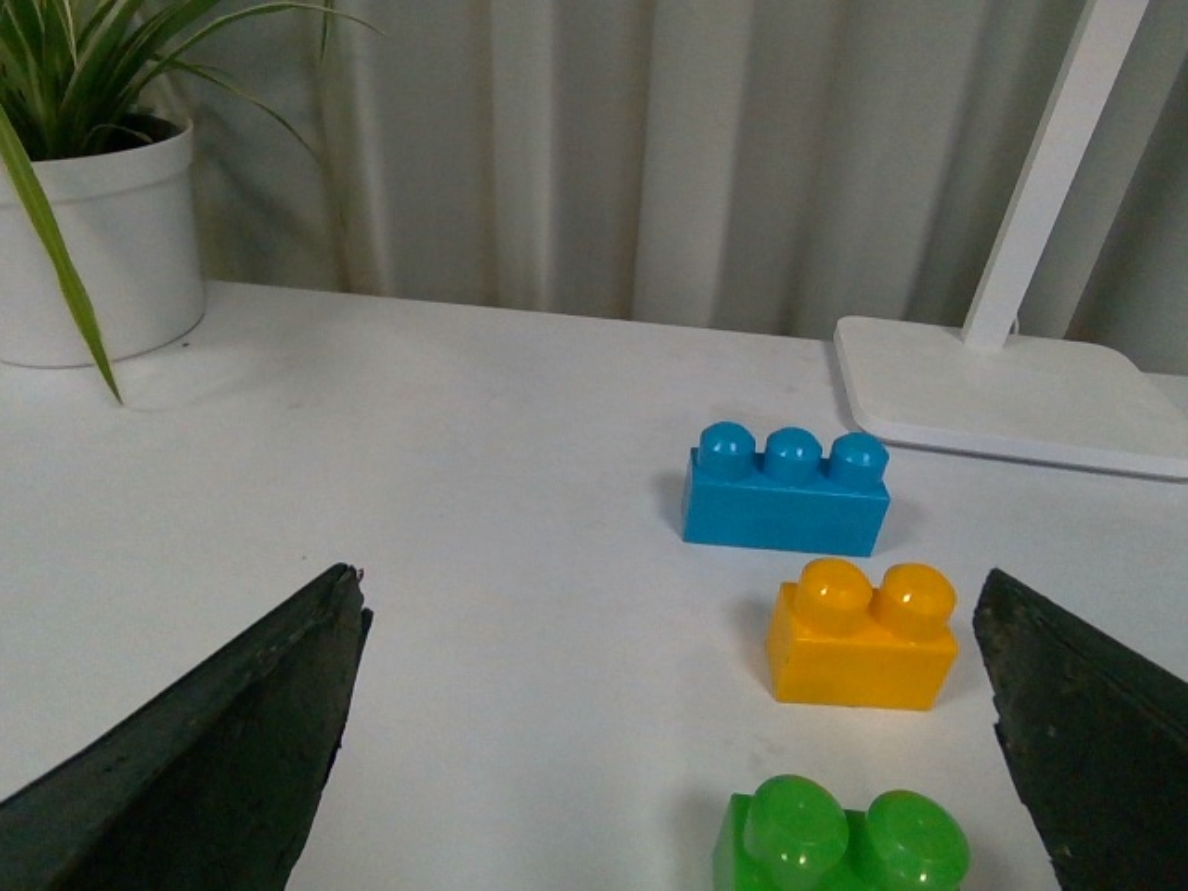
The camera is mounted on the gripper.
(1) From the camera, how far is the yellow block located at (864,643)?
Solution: 28.4 centimeters
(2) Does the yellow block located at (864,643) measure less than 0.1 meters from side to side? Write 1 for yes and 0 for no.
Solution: 1
